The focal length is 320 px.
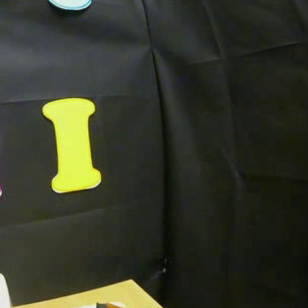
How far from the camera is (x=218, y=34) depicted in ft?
3.29

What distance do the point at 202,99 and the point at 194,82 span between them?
0.07 metres

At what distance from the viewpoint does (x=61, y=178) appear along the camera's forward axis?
2.932ft

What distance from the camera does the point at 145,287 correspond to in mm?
1083

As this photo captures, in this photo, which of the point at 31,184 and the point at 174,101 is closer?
the point at 31,184

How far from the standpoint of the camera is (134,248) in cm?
105.0

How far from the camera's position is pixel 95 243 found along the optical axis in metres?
0.95

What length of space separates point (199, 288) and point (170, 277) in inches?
5.60

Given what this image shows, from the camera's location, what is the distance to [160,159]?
45.14 inches

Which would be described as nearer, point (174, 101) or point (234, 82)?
point (234, 82)

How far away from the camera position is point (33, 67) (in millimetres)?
881

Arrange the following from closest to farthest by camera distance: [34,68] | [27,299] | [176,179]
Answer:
[27,299] → [34,68] → [176,179]

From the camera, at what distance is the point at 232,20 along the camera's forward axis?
0.95m

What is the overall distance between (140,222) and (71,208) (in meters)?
0.27

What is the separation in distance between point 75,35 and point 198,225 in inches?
32.69

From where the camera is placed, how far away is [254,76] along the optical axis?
3.057 feet

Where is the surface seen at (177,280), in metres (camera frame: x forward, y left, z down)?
(1.141, -0.126, 0.531)

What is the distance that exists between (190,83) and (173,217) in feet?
1.75

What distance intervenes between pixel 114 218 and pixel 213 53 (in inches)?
27.55

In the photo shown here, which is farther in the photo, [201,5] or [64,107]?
[201,5]

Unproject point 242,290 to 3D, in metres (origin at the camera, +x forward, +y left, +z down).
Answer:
(0.951, -0.336, 0.479)

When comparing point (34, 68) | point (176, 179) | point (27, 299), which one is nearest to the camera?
point (27, 299)

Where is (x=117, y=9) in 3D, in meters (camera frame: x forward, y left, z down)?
(1.126, 0.085, -0.631)
